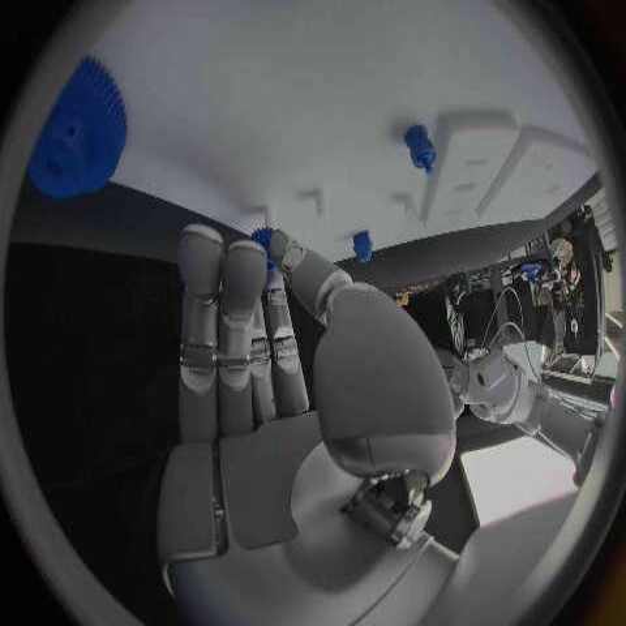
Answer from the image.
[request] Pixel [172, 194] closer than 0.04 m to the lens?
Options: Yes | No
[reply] No
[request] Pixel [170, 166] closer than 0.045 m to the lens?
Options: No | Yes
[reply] No
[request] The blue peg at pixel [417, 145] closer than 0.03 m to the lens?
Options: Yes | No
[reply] No
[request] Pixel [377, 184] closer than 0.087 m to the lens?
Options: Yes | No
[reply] No
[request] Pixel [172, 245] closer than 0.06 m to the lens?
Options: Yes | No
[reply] No
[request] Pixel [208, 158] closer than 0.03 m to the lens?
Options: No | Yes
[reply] No
